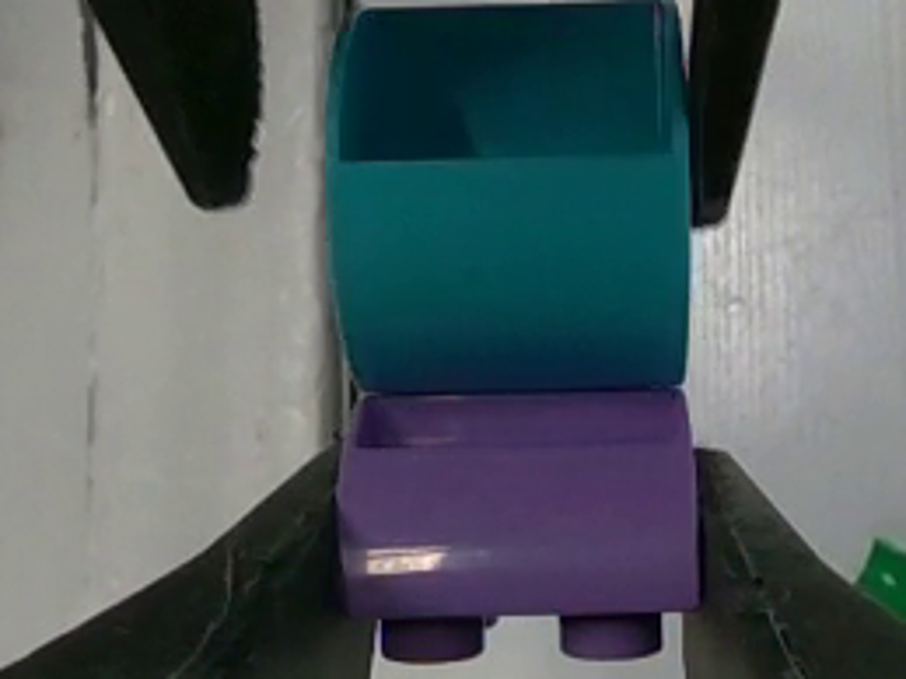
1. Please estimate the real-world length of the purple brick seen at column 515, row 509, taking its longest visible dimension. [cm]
Approximately 3.1 centimetres.
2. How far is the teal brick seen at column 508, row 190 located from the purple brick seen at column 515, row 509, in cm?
Approximately 2.7 centimetres.
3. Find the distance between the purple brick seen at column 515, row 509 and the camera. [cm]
Approximately 11.8 centimetres.
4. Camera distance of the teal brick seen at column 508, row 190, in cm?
Approximately 11.8 centimetres.
